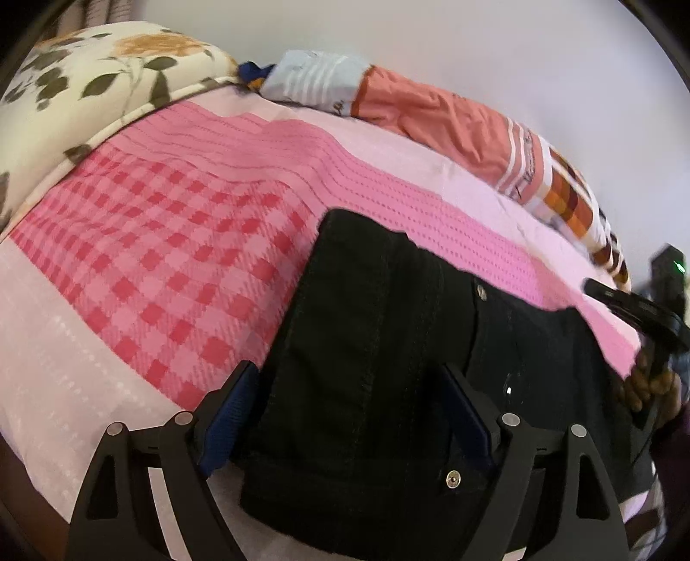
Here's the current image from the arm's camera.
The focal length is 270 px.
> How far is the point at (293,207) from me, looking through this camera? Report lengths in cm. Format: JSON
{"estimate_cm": 18.2}
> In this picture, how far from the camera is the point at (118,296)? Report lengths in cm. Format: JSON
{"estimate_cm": 11.1}
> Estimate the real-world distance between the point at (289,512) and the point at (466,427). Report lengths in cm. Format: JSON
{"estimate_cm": 7.1}
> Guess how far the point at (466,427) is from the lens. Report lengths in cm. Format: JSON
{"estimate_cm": 7.7}
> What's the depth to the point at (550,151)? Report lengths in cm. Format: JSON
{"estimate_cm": 34.0}
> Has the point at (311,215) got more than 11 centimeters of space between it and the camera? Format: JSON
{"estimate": true}
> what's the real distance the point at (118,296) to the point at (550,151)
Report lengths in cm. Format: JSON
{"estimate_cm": 62.7}
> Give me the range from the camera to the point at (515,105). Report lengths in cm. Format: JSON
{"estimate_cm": 36.4}
